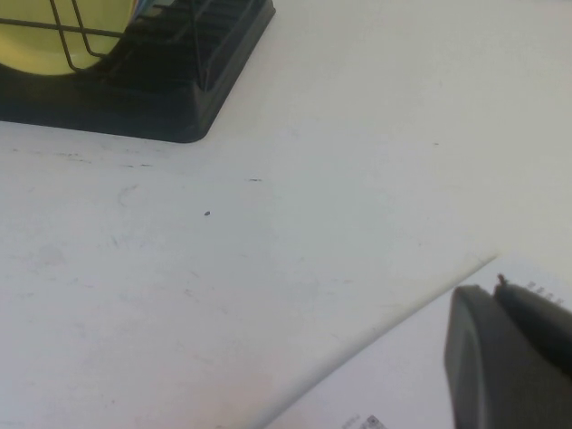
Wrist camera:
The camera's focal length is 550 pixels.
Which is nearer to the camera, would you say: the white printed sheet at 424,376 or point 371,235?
The white printed sheet at 424,376.
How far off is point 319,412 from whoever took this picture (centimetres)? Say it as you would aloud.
Twenty-four centimetres.
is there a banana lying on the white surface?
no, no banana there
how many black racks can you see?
There is one black rack.
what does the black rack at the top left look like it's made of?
looks like plastic
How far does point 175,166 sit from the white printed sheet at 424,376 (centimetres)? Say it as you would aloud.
Twenty-two centimetres.
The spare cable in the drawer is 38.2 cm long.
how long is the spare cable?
38.2 cm
